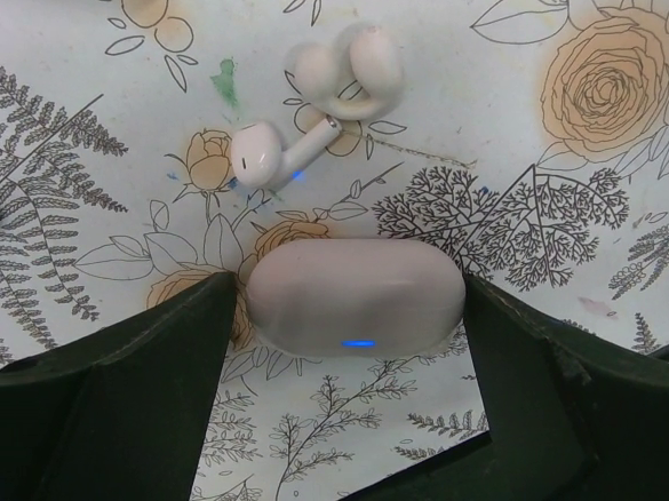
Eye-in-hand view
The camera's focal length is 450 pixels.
How far must the arm move sideways so the gripper is aligned with the charging case at pixel column 324, row 297? Reply in plain English.
=> Estimate: 7 mm to the left.
Which side of the fingers is the earbud at pixel column 375, row 55 on, and how far over? Reply in plain English.
=> Probably 7 mm to the right.
how far till the fingertips are even with the earbud at pixel column 375, row 55
Reply in plain English.
=> I'd say 22 mm.
